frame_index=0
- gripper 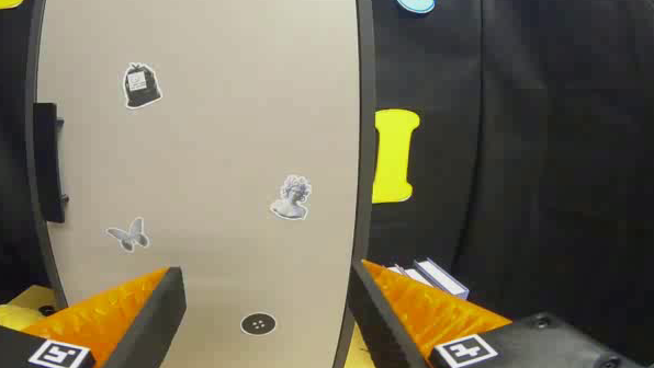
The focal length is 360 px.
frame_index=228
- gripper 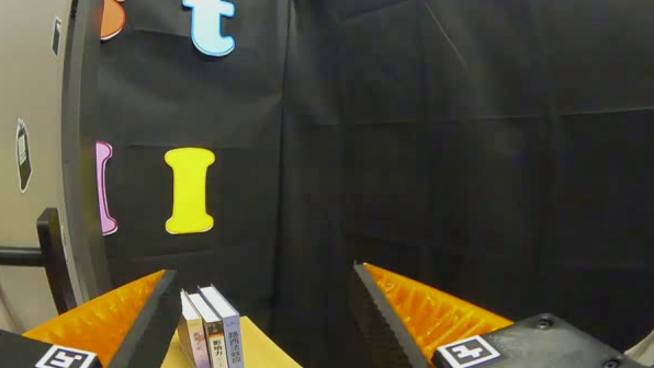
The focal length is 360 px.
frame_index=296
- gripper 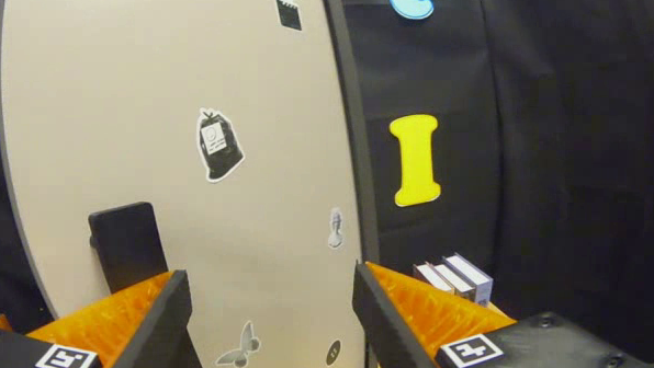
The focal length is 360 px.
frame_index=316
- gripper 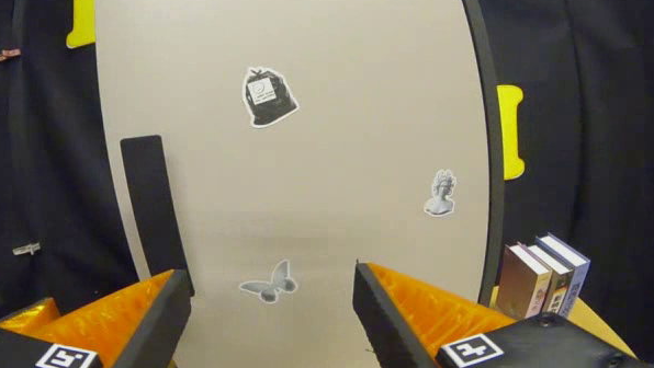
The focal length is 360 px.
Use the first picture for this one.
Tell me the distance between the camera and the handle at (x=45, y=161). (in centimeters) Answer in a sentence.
From the lens, the handle at (x=45, y=161) is about 29.0 centimetres away.
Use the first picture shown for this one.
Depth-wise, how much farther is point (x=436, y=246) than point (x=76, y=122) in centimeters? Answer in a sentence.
Measured from the camera, point (x=436, y=246) sits behind point (x=76, y=122) by 102.0 centimetres.
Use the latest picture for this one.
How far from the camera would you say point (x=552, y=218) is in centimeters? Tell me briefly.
Along the camera's viewing axis, point (x=552, y=218) is 107.8 centimetres out.
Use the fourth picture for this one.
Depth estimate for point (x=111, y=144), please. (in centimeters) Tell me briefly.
The distance from the camera to point (x=111, y=144) is 27.6 centimetres.
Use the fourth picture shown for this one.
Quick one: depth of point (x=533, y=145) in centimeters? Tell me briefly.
Judging by eye, point (x=533, y=145) is 101.7 centimetres from the camera.
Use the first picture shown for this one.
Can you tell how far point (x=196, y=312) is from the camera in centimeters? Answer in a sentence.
Relative to the camera, point (x=196, y=312) sits at a depth of 36.8 centimetres.
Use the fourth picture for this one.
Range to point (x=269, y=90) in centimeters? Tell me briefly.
The scene depth at point (x=269, y=90) is 29.9 centimetres.
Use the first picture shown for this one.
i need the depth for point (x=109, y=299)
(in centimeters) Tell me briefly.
From the lens, point (x=109, y=299) is about 11.2 centimetres away.
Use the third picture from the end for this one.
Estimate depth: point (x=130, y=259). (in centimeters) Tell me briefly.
The range from the camera to point (x=130, y=259) is 100.6 centimetres.
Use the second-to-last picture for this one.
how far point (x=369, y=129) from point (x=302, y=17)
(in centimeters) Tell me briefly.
The distance of point (x=369, y=129) from point (x=302, y=17) is about 77.6 centimetres.
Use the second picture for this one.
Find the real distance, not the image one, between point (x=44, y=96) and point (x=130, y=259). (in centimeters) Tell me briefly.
The distance of point (x=44, y=96) from point (x=130, y=259) is about 93.5 centimetres.
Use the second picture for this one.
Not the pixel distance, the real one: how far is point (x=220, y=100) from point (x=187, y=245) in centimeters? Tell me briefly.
Between point (x=220, y=100) and point (x=187, y=245), the distance is 58.6 centimetres.
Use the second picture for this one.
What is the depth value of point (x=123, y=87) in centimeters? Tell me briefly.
Judging by eye, point (x=123, y=87) is 90.9 centimetres from the camera.
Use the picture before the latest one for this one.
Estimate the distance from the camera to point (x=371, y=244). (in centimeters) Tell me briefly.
Point (x=371, y=244) sits 46.8 centimetres from the camera.
